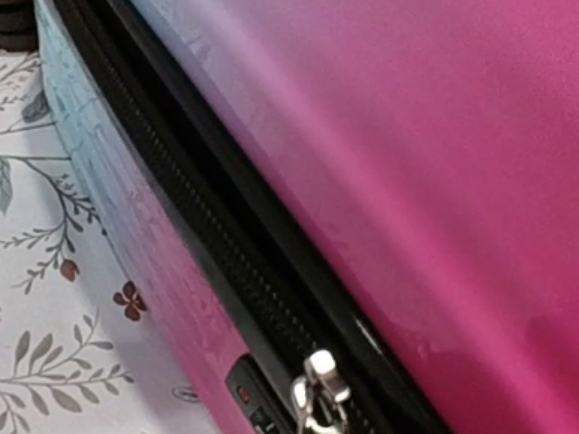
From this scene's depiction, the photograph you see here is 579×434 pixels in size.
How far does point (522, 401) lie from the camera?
61mm

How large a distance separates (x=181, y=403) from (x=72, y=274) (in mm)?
71

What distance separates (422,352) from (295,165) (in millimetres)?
36

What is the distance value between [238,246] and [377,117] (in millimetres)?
38

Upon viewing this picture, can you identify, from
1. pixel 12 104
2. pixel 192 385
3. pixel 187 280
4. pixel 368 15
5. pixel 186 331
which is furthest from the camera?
pixel 12 104

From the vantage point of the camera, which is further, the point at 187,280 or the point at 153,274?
the point at 153,274

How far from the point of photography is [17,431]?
15.9 cm

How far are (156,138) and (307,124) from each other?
0.040 m

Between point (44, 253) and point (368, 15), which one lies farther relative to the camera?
point (44, 253)

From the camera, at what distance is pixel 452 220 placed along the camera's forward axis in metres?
0.063

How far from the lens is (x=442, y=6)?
5.6cm

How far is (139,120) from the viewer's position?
0.108 meters

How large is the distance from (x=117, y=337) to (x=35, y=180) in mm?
88

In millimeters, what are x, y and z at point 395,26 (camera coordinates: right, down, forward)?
(14, -25, 62)

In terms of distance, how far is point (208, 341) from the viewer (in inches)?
5.48

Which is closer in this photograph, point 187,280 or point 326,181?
point 326,181

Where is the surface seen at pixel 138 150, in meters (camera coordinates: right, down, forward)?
(-0.034, -0.015, 0.111)

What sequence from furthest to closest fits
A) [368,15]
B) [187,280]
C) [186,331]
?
1. [186,331]
2. [187,280]
3. [368,15]

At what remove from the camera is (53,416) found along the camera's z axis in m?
0.167

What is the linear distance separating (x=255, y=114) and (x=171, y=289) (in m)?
0.082

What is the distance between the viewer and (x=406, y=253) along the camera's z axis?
7.0 centimetres

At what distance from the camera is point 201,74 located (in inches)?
3.81

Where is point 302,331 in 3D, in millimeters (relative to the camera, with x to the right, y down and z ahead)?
(2, 20, 86)
